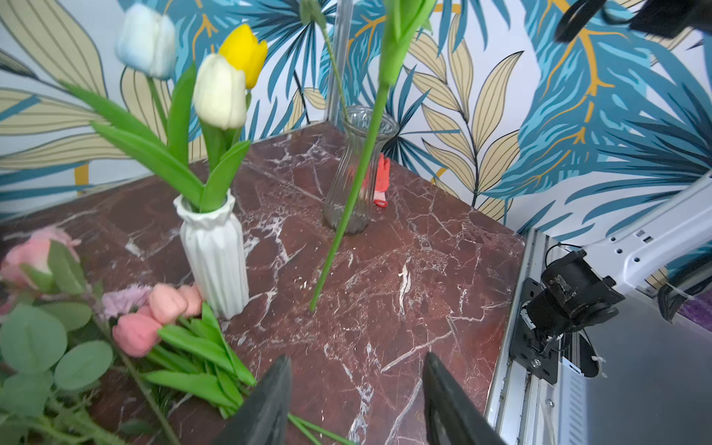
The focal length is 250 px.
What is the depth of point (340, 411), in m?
0.311
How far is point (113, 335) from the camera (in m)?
0.269
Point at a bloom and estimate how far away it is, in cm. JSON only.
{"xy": [147, 38], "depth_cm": 16.9}
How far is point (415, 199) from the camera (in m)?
0.671
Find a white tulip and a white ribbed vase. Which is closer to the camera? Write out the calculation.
White tulip: at (218, 95), depth ≈ 17.3 cm
White ribbed vase: at (211, 232), depth ≈ 25.8 cm
Comparison: 17.3 < 25.8
Answer: white tulip
